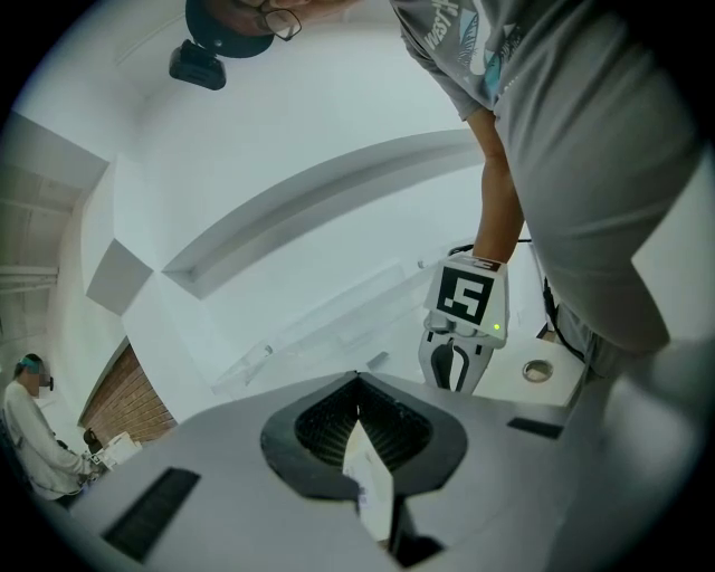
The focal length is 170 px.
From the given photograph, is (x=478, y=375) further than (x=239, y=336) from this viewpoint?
No

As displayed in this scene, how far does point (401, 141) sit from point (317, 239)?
530 mm

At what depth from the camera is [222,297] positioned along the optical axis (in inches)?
24.25

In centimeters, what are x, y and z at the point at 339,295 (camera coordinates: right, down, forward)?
(-7.6, 3.6, 68.0)

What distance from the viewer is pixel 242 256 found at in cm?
61.8

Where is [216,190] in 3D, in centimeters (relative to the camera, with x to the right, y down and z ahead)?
(-48.5, -33.1, 43.1)

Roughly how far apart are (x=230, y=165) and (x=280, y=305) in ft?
1.830

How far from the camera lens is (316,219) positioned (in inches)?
25.69

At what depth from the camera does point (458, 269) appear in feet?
0.506

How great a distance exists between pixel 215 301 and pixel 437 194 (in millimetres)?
1140

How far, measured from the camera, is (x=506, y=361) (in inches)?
31.28

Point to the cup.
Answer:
[536,370]

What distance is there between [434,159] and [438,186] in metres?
0.164

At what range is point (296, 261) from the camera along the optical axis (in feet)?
2.138

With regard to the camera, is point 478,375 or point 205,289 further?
point 205,289

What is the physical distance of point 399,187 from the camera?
69.2 cm

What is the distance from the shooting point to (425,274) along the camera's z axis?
267 millimetres

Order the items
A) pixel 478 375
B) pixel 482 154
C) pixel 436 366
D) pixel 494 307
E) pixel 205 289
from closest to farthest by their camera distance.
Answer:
1. pixel 494 307
2. pixel 478 375
3. pixel 436 366
4. pixel 205 289
5. pixel 482 154
